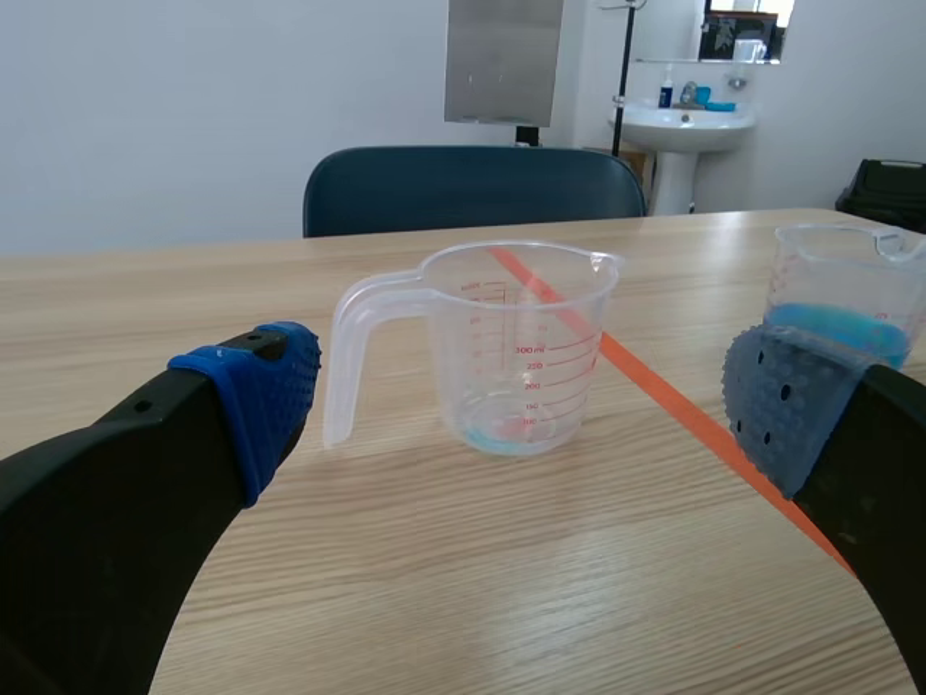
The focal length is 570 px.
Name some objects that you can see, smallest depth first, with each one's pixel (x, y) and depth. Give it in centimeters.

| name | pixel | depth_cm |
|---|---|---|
| clear plastic measuring cup | [515, 327] | 23.3 |
| clear plastic measuring cup | [864, 290] | 29.8 |
| dark blue chair | [362, 190] | 68.2 |
| black case | [893, 193] | 195.9 |
| white pedestal sink | [679, 136] | 207.1 |
| soap dispenser bottle | [667, 87] | 212.0 |
| metal faucet | [689, 94] | 212.7 |

